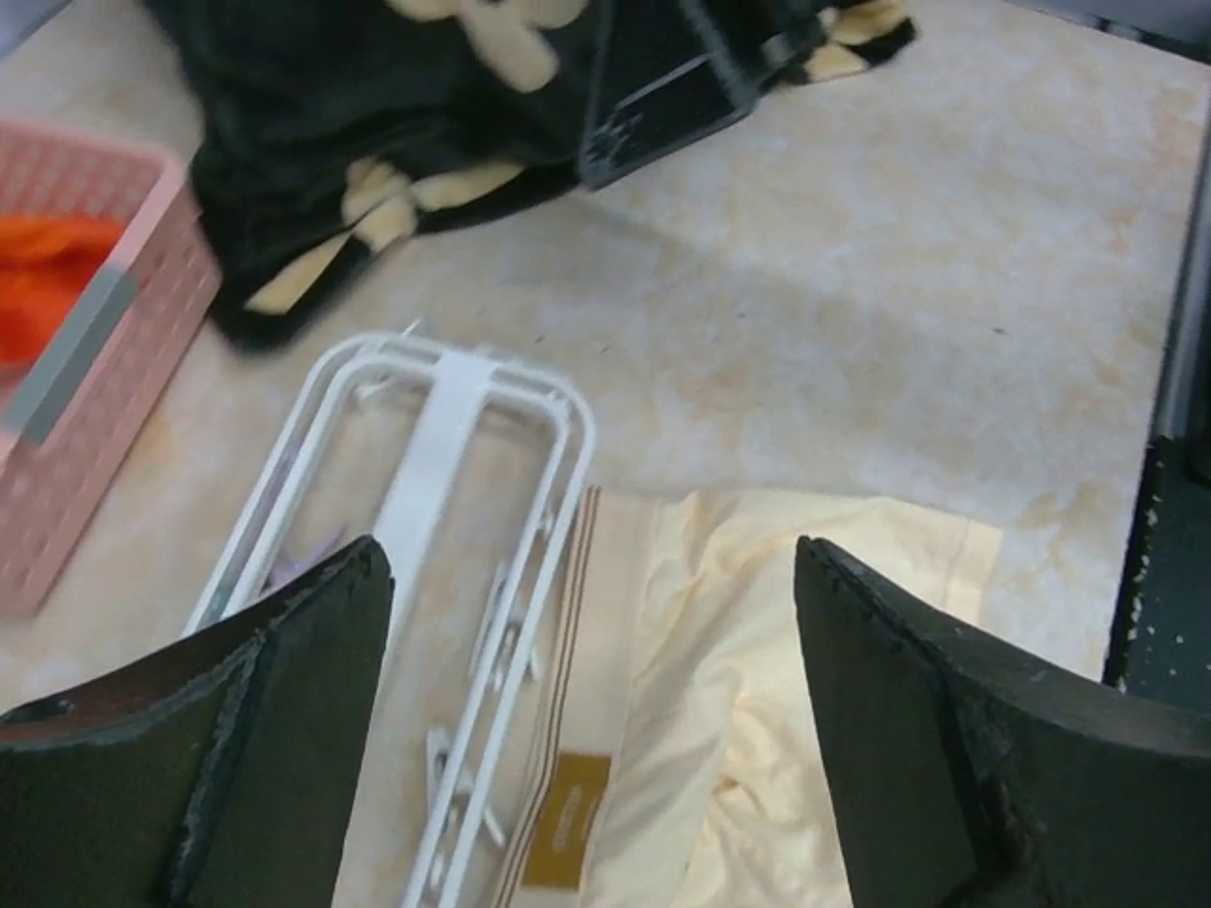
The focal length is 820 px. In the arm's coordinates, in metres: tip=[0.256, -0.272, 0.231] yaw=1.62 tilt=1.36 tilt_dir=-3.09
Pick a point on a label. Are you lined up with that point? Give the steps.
Label: at (553, 869)
Going straight down, the gripper lands at: (602, 745)
Gap right in the picture ≈ -0.018 m
Gap up in the picture ≈ -0.046 m
Picture right, in the arm's axes = (cos(yaw), sin(yaw)) = (cos(1.62), sin(1.62)) = (-0.049, 0.999)
Picture up, in the arm's axes = (-sin(yaw), cos(yaw)) = (-0.999, -0.049)
Move = gap right · picture right + gap up · picture up = -0.018 · (-0.049, 0.999) + (-0.046) · (-0.999, -0.049) = (0.047, -0.016) m
Target = tip + move = (0.256, -0.272) + (0.047, -0.016) = (0.303, -0.288) m
Length of the move = √(0.047² + (-0.016)²) = 0.050 m
Lined up (within 0.02 m)? 0.050 ≥ 0.02, so no
